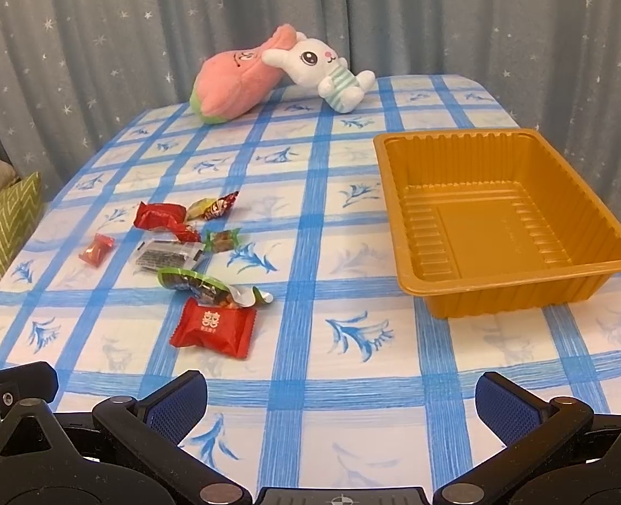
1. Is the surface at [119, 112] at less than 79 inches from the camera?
yes
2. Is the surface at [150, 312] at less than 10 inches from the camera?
no
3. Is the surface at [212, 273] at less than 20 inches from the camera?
yes
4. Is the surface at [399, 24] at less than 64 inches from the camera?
yes
